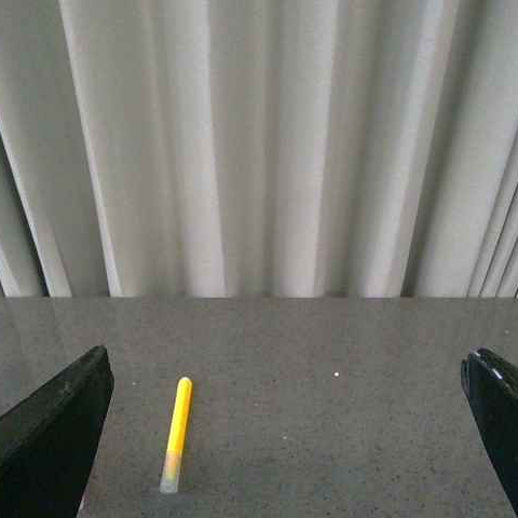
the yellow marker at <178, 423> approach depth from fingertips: 225 millimeters
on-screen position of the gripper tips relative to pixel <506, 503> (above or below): above
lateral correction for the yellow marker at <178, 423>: left
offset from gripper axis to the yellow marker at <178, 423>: left: 78 millimeters; down: 295 millimeters
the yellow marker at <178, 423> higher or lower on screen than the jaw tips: lower
